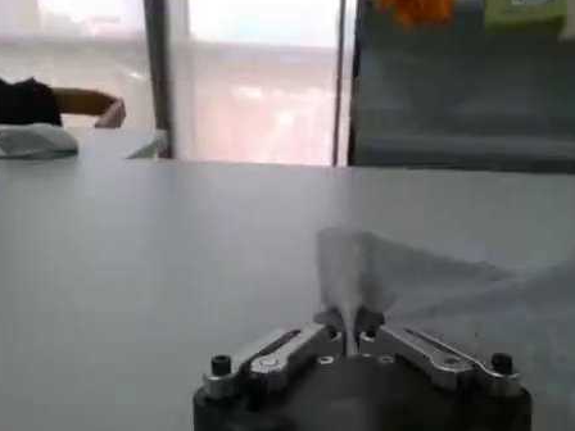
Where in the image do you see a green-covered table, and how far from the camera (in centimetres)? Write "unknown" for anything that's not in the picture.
unknown
Give a pixel on any table, and its distance along the optical axis in centimetres. Write "unknown" for anything that's not in the picture.
(104, 268), 33.3 cm
